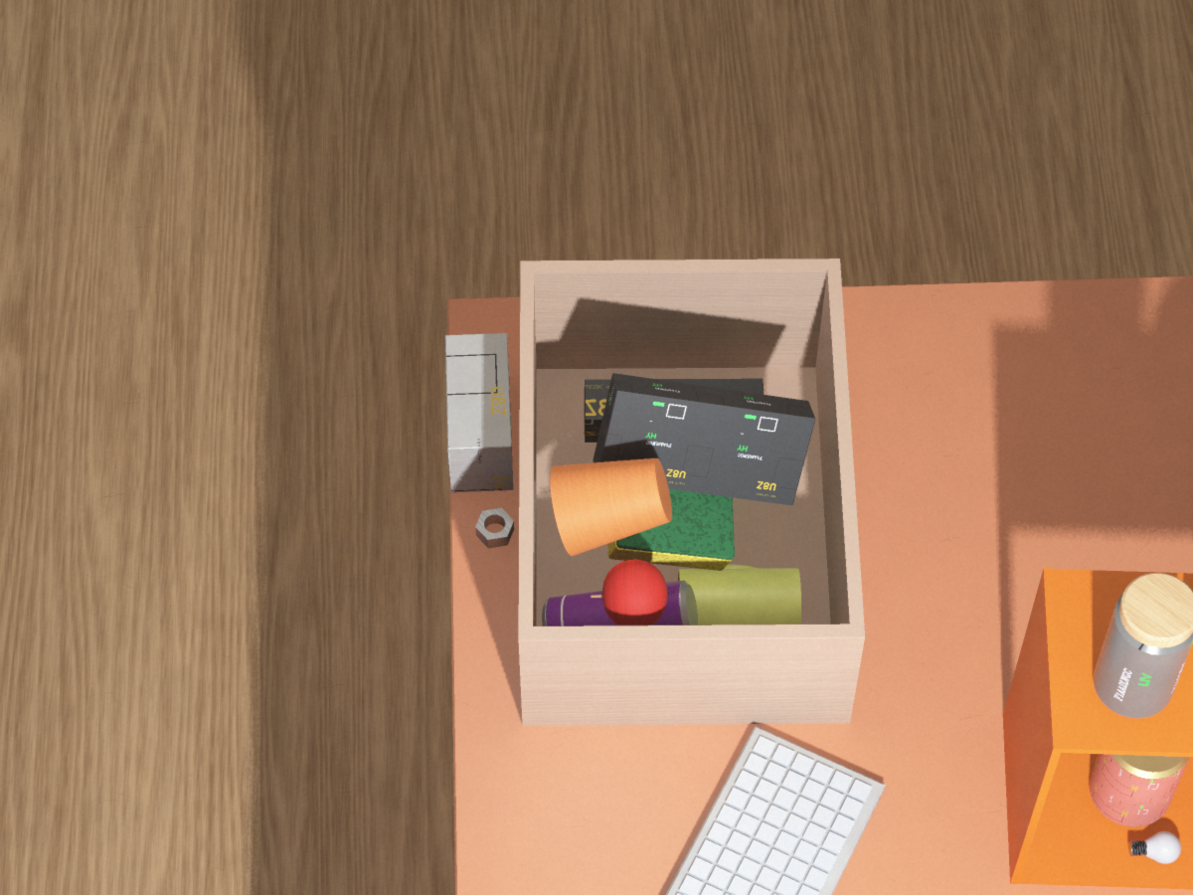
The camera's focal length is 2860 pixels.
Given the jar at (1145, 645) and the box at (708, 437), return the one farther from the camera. the box
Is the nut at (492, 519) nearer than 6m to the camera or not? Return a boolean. true
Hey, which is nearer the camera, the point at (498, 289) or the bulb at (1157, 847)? the bulb at (1157, 847)
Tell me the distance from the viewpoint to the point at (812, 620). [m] 2.67m
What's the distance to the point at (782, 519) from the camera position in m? 2.73m
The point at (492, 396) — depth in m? 2.71m
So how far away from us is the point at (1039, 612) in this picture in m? 2.41m
